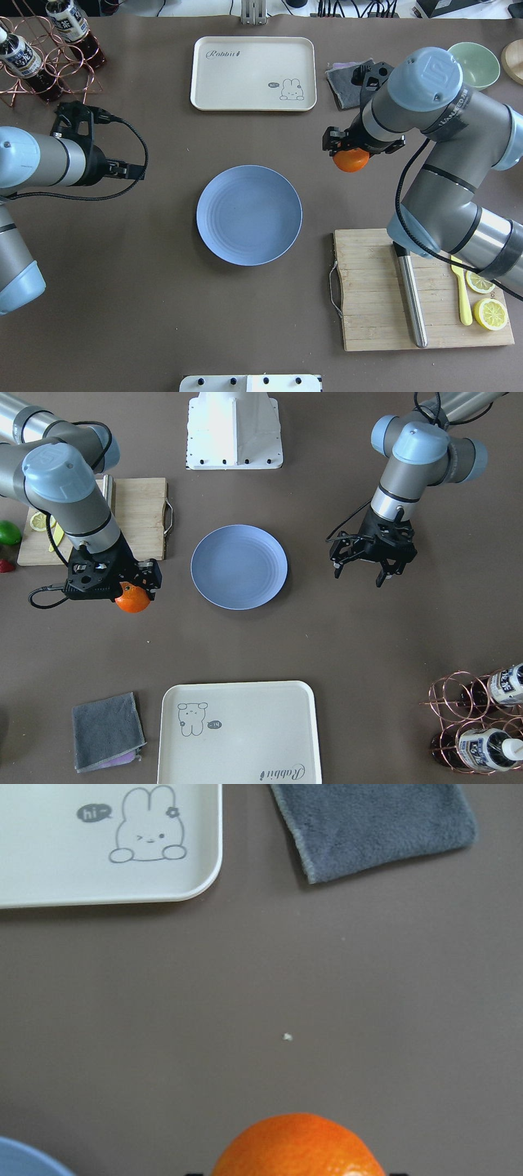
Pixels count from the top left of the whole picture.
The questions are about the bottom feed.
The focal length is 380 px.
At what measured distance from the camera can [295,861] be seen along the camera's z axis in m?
0.278

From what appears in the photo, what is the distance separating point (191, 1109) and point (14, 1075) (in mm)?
132

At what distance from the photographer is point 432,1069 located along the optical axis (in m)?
0.247

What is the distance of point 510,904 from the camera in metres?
0.259

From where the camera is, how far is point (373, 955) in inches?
10.33

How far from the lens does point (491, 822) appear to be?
270mm

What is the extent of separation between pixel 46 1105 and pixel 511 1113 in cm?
31.1

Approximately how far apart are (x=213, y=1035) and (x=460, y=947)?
0.589ft

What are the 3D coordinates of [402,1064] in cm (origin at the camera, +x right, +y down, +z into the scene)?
(9.2, 5.7, 24.9)

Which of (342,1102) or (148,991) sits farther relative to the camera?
(148,991)

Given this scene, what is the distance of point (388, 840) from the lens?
10.21 inches

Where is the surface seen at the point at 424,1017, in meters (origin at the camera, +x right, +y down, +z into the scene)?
(0.108, 0.026, 0.253)

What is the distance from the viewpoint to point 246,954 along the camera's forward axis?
0.270 m

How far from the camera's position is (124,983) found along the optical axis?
0.274 m

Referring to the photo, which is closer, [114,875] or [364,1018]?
[364,1018]

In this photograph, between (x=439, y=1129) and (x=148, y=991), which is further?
(x=148, y=991)

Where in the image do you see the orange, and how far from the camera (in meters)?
[298,1146], 0.127 meters

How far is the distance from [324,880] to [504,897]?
0.124m
